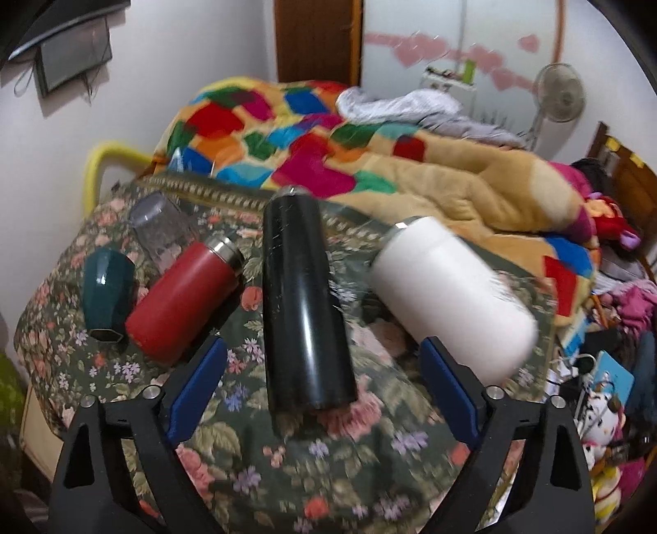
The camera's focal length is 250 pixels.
The spot at (233, 106) is further than the spot at (480, 139) by how much?
12.6 centimetres
Tell me how far into the scene the spot at (246, 385) sits, measured from the camera.
19.7 centimetres
From where this photo was taken, how far away is the spot at (345, 255)?
27.3 centimetres
When you look at this picture and think about how far things are from the camera, which would you say is nearer, the spot at (181, 222) or the spot at (373, 349)?
The spot at (373, 349)
Please verify whether the lens is less than 26 centimetres from the spot at (271, 387). Answer yes or no.
Yes
Please estimate how far the spot at (246, 385) lies from the spot at (373, 349).
11.4 centimetres
Kindly provide the distance between the spot at (271, 387) and the spot at (345, 255).
16.2 centimetres
